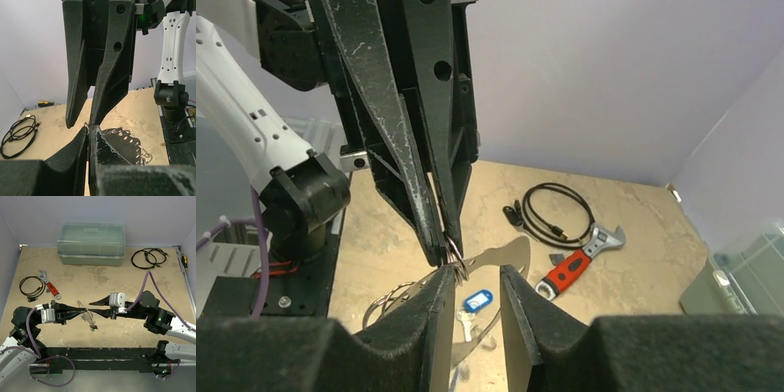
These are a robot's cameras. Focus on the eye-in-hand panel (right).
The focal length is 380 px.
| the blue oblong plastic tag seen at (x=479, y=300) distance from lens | 20.9 inches |
